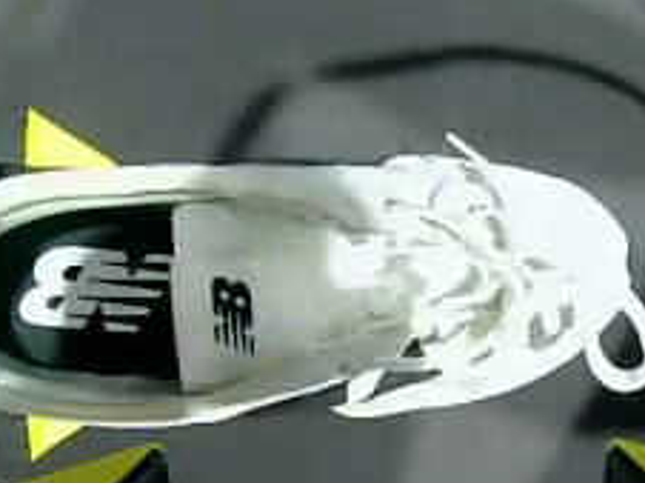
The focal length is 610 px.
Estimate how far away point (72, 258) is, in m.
0.191
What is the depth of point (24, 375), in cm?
16.5
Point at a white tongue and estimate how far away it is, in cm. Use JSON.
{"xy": [269, 287], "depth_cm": 16.9}
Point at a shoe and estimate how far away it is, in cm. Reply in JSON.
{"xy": [135, 295], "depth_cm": 20.0}
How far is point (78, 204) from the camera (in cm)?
15.6
